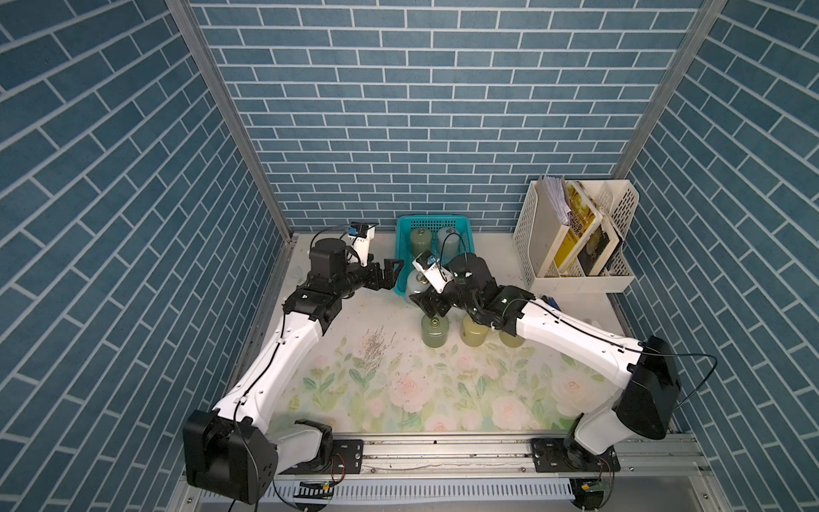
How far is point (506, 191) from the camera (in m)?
1.126
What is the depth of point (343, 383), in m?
0.870
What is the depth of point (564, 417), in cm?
81.6
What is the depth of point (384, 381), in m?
0.873
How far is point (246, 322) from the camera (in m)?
0.993
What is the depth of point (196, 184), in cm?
77.2
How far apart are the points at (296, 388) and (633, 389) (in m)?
0.791
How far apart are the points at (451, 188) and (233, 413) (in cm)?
91.0
